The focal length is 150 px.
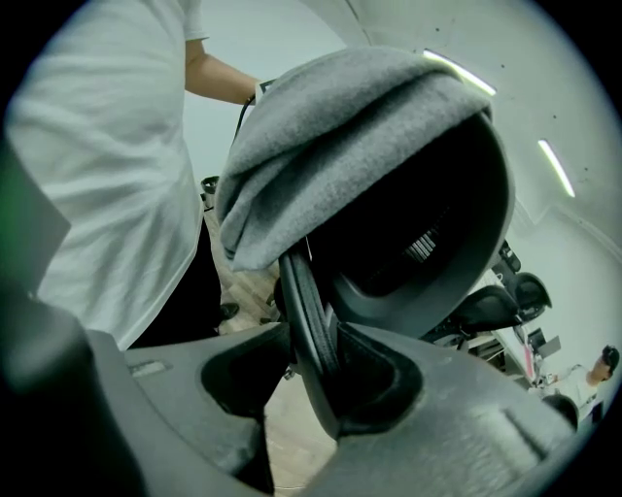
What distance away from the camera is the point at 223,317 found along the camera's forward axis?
3.150 ft

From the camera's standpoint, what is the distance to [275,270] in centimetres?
136.6

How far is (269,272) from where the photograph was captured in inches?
52.69

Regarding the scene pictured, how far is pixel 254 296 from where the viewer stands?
1162 mm
